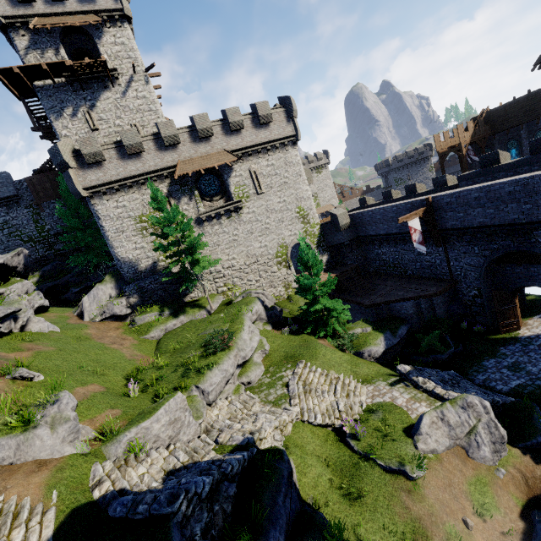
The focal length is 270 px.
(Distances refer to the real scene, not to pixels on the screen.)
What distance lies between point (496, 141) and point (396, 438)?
139ft

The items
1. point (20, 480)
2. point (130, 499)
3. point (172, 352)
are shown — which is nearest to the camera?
point (130, 499)

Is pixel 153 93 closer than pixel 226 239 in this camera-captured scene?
No

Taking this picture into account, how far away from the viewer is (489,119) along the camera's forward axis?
3662 cm

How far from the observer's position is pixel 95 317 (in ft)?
69.8

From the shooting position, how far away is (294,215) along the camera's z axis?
91.9ft

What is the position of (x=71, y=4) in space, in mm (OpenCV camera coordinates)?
(-17800, -23772, 24188)

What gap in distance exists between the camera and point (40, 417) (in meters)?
8.10

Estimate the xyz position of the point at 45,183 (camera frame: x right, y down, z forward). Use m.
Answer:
(-25.69, -9.98, 30.84)

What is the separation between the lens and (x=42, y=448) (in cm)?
783

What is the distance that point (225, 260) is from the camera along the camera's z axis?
2567 centimetres

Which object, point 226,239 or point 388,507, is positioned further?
point 226,239

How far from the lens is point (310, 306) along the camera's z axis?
65.0ft

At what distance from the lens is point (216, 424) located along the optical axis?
11.4 m

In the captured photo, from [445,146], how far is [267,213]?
1124 inches

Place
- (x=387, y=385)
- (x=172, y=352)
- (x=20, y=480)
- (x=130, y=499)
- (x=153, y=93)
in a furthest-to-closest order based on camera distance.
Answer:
(x=153, y=93)
(x=172, y=352)
(x=387, y=385)
(x=20, y=480)
(x=130, y=499)

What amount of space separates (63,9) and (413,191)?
3586 centimetres

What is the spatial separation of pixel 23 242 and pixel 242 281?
26.0 meters

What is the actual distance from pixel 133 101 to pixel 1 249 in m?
21.8

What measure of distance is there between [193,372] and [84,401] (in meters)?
4.55

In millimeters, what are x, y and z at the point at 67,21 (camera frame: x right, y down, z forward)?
(-17873, -21886, 23781)

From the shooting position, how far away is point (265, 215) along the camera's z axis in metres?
26.8

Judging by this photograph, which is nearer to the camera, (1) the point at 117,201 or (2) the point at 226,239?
(1) the point at 117,201
